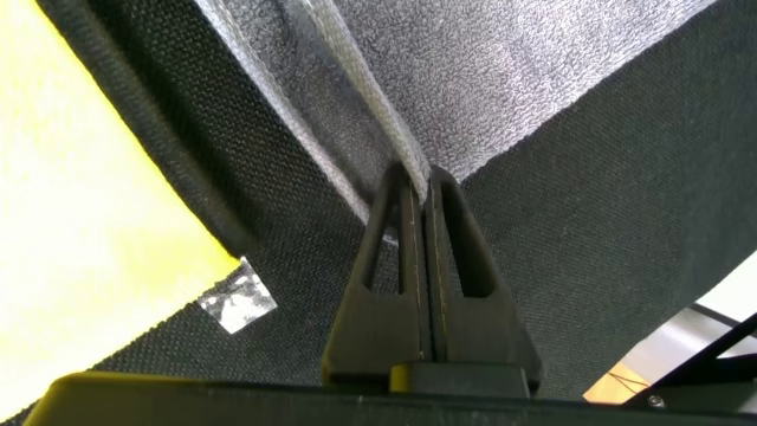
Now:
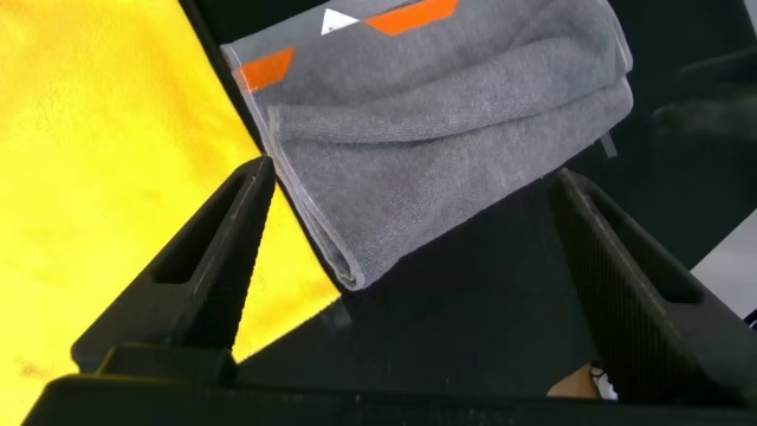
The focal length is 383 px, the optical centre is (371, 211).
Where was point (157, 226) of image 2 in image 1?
out of view
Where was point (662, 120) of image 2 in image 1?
out of view
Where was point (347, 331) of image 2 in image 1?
[268, 332]
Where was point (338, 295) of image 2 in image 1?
[239, 259]
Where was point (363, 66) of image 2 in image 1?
out of view
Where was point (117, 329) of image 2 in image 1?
on the gripper
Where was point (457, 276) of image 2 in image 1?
[509, 199]
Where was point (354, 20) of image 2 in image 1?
out of view
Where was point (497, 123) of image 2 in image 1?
out of view
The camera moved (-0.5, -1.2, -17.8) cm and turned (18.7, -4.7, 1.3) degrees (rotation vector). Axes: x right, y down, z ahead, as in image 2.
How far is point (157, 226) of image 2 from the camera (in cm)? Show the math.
In image 1: out of view, so can't triangulate
Depth ≈ 24.0 cm
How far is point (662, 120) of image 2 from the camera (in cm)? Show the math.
In image 1: out of view, so can't triangulate
Depth ≈ 40.5 cm
